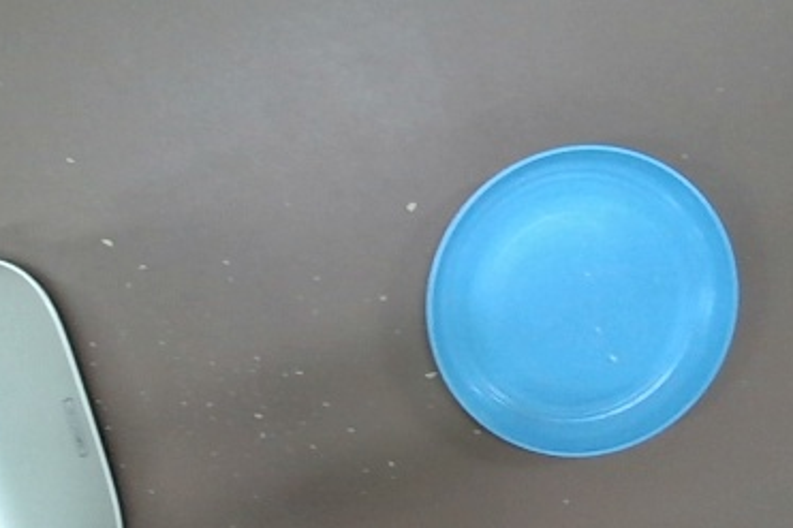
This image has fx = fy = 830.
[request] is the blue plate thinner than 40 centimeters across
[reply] yes
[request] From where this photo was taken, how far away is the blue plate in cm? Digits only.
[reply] 54.1
